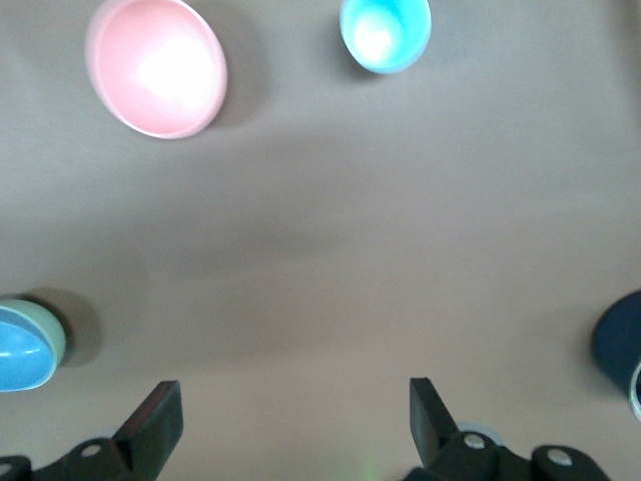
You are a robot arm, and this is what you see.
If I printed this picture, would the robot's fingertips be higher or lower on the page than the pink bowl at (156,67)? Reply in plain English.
In the picture, the robot's fingertips appear lower than the pink bowl at (156,67).
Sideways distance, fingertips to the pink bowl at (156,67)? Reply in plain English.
Around 170 mm to the left.
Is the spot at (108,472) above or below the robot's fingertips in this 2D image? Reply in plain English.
The spot at (108,472) appears below the robot's fingertips in the 2D image.
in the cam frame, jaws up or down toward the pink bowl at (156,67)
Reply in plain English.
The answer is up.
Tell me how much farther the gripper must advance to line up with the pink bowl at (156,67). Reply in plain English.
The pink bowl at (156,67): 289 mm.
